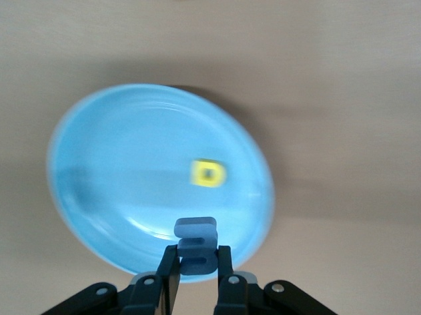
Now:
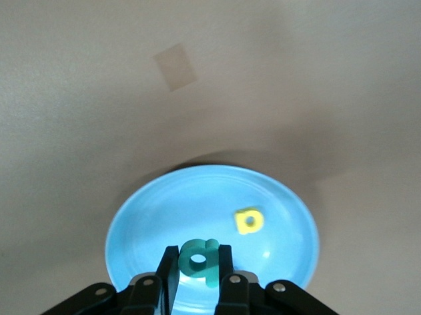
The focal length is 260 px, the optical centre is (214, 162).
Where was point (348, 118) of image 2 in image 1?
[342, 103]
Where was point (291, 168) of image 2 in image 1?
[264, 135]
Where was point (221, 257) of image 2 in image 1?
on the gripper
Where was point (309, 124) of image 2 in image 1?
[299, 94]
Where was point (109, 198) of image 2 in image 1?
[75, 94]
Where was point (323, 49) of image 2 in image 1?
[342, 14]
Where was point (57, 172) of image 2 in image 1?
[31, 45]
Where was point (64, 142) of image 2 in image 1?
[46, 15]
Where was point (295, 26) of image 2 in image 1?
out of view
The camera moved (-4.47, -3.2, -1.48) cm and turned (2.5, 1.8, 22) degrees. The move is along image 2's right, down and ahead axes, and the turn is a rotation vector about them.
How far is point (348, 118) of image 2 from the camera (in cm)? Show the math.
In image 1: (342, 103)
Lens distortion: small
With the camera's turn undone = (342, 103) rotated by (-2.5, -1.8, -22) degrees = (302, 74)
Parallax in x = 302 - 348 = -46 px
Pixels from centre = 302 - 214 = 88 px
Depth = (focal length · move right - pixels from centre · move ahead) / parallax = (260 · (-4.47) - 88 · (-1.48)) / (-46) = (-1162.2 - (-130.24)) / (-46) = -1031.96 / (-46) = 22.4 cm
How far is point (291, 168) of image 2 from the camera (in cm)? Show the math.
In image 1: (264, 135)
Lens distortion: small
With the camera's turn undone = (264, 135) rotated by (-2.5, -1.8, -22) degrees = (244, 131)
Parallax in x = 244 - 291 = -47 px
Pixels from centre = 244 - 214 = 30 px
Depth = (focal length · move right - pixels from centre · move ahead) / parallax = (260 · (-4.47) - 30 · (-1.48)) / (-47) = (-1162.2 - (-44.4)) / (-47) = -1117.8 / (-47) = 23.8 cm
